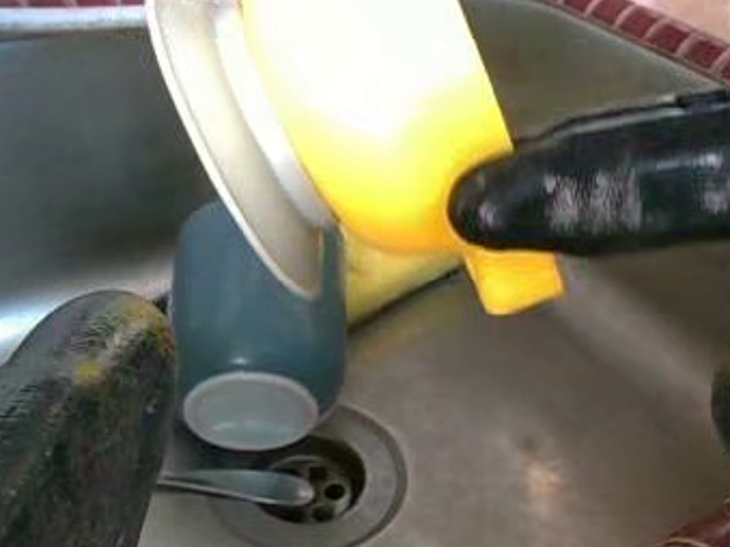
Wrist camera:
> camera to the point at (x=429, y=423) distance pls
roughly 39.2 cm
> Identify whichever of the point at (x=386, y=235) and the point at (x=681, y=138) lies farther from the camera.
the point at (x=386, y=235)
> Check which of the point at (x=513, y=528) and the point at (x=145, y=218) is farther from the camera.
the point at (x=145, y=218)
